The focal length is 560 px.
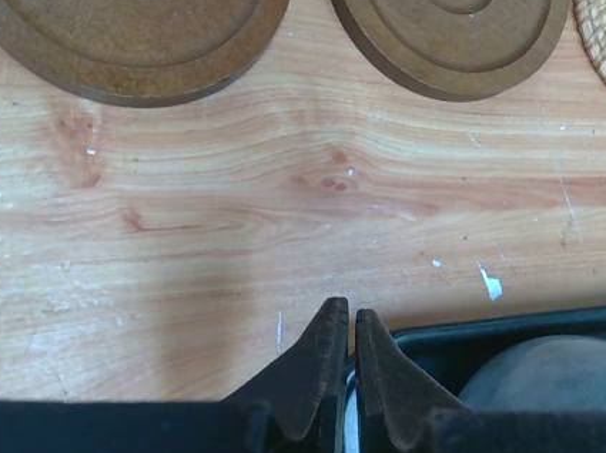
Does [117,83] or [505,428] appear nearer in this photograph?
[505,428]

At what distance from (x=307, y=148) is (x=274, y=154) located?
0.013 m

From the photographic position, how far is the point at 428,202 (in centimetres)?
22.4

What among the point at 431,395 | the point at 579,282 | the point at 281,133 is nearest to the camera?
the point at 431,395

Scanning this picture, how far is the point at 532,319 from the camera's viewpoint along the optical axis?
204 millimetres

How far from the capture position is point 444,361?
0.213m

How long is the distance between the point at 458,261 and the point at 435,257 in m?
0.011

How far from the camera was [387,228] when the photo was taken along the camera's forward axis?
0.219 metres

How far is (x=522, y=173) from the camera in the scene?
23.7 centimetres

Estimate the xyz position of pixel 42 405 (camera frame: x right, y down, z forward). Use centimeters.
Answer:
(-1.6, 1.1, 3.6)

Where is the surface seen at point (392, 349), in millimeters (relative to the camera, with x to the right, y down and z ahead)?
(18, 24, 108)

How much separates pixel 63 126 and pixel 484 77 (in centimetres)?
15.8

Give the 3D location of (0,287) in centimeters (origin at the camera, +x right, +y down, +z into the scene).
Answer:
(-9.6, 1.9, 18.4)

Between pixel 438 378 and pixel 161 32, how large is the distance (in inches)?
6.33

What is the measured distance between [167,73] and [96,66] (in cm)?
2.2

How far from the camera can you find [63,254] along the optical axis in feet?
0.620

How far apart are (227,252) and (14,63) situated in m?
0.092

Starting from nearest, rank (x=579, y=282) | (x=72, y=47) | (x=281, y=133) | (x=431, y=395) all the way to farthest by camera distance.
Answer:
(x=431, y=395), (x=72, y=47), (x=281, y=133), (x=579, y=282)

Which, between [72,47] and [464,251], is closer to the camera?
[72,47]

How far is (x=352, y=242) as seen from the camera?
215mm

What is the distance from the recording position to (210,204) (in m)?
0.202

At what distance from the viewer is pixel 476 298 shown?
0.227 meters
